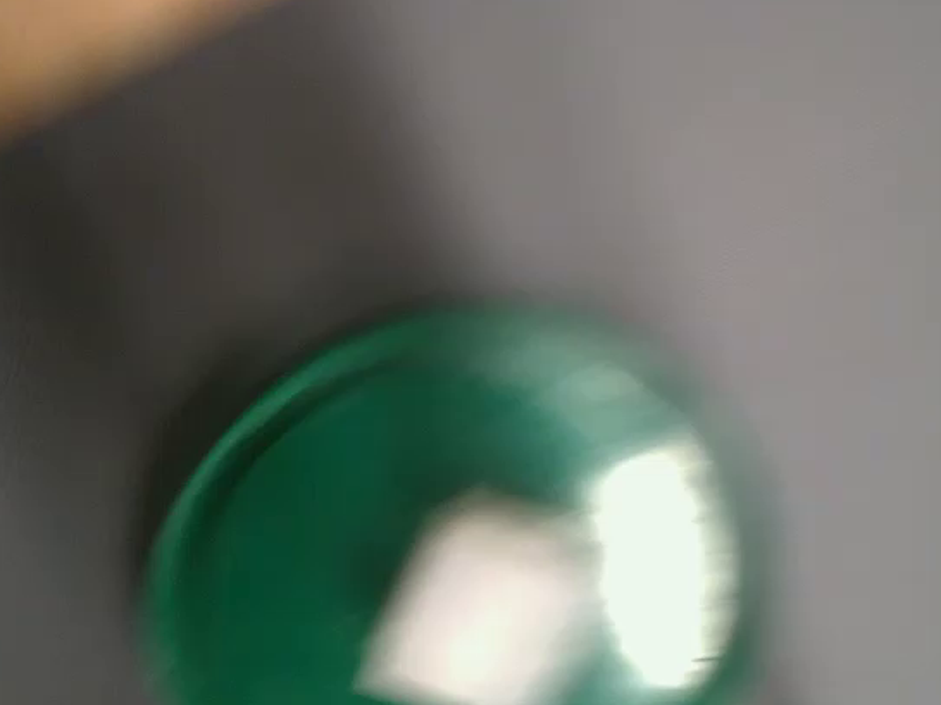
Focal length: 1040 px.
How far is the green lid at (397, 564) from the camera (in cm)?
16.8
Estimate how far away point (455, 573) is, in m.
0.168
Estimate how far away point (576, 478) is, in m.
0.166
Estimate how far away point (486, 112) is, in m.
0.149
